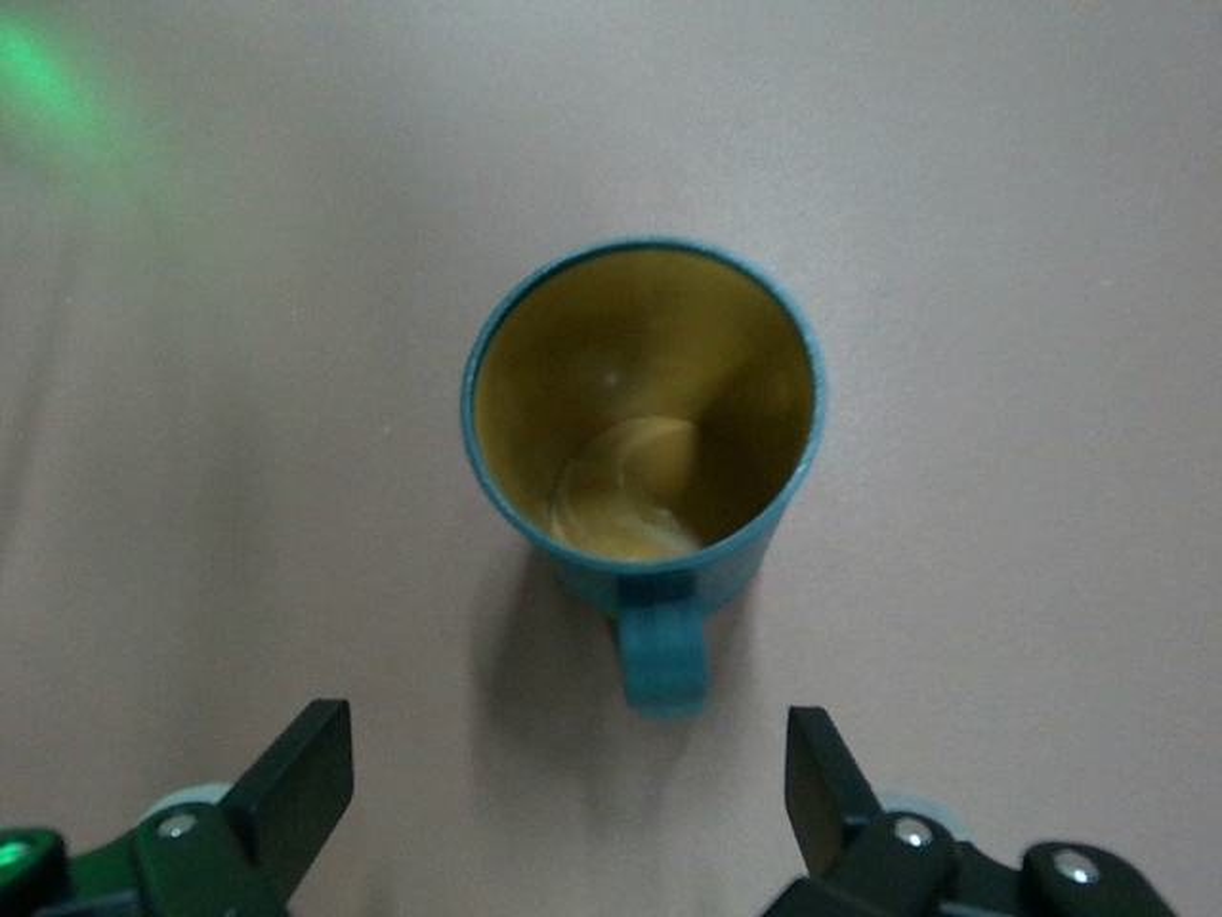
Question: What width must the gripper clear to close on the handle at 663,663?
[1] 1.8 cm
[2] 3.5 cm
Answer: [1] 1.8 cm

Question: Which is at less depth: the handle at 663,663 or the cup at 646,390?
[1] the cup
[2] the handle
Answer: [2] the handle

